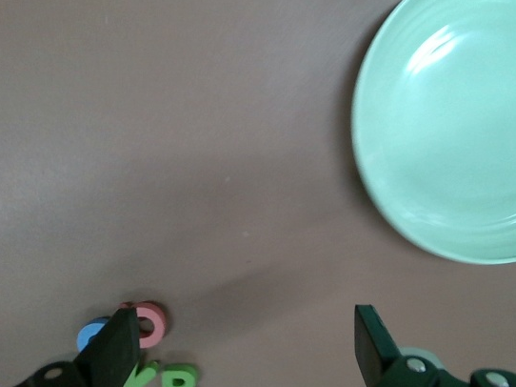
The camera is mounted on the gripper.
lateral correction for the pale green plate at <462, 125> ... Right.
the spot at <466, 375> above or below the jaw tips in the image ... Below.
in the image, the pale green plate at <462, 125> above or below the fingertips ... Above.
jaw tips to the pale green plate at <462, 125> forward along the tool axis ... 0.102 m.
